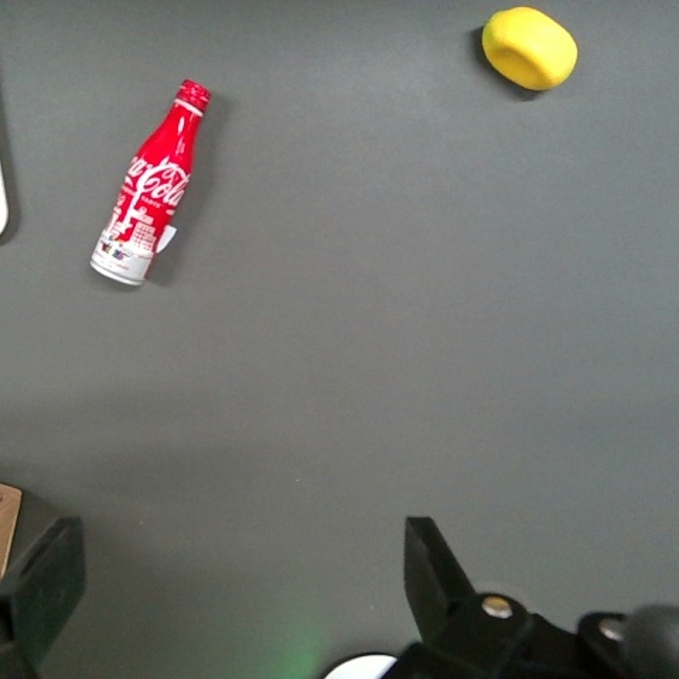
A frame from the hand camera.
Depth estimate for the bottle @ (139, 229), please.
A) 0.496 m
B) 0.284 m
A)
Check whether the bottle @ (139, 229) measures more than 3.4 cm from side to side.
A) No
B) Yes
B)
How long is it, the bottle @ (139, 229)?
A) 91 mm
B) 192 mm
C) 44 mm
B)
